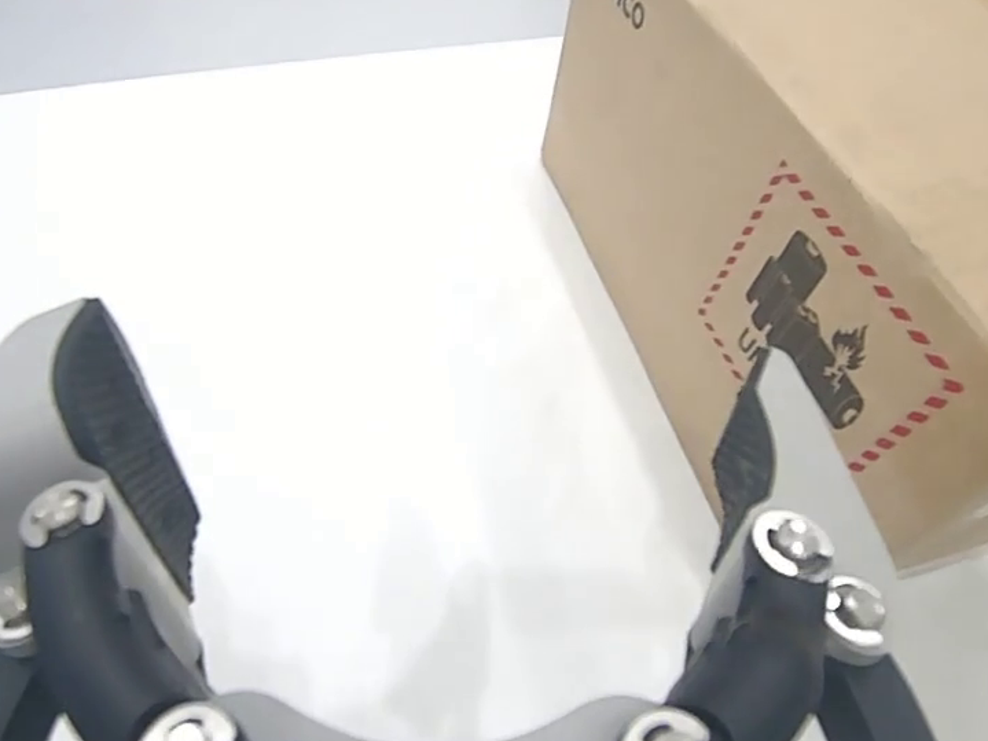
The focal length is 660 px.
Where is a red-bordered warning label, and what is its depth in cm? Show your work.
Position in the image: (792, 283)
Edge pixels: (738, 239), (900, 443)
Size in pixels = sqrt((900 - 738)^2 + (443 - 239)^2) = 260 px
Physical size: about 8.7 cm
Distance from the camera = focal length * physical size / size in pixels = 660 * 8.7 / 260 = 22.1 cm
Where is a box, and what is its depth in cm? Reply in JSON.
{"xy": [854, 123], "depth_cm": 20.8}
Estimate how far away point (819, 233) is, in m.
0.208
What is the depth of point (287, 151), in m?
0.434
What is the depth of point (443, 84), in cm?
48.1
